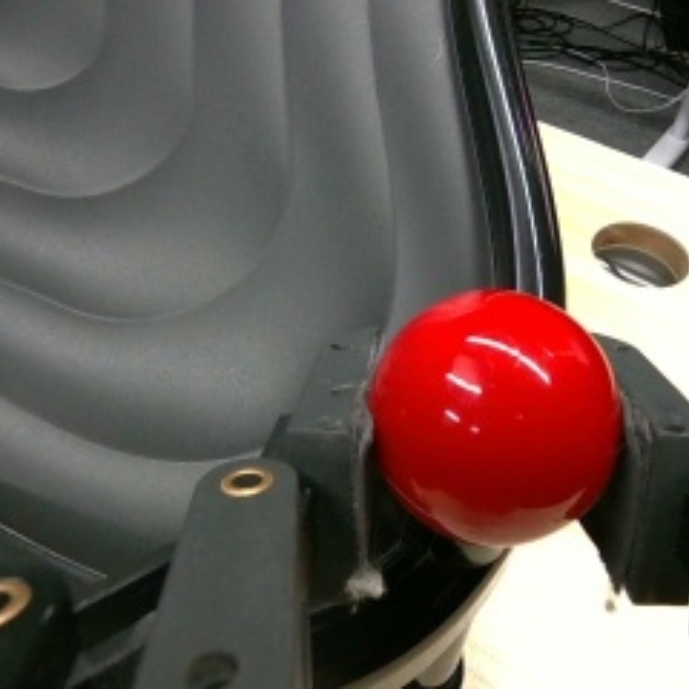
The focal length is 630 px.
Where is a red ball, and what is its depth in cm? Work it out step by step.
Location: (492, 391)
Opposite edges: (380, 455), (612, 378)
Apparent span = √((612 − 380)² + (455 − 378)²) = 244 px
True span ≈ 3.2 cm
Depth = focal length × true span ÷ apparent span = 630 × 3.2 ÷ 244 = 8.3 cm
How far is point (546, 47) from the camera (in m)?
1.89
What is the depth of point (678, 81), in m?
1.78
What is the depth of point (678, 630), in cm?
19.7
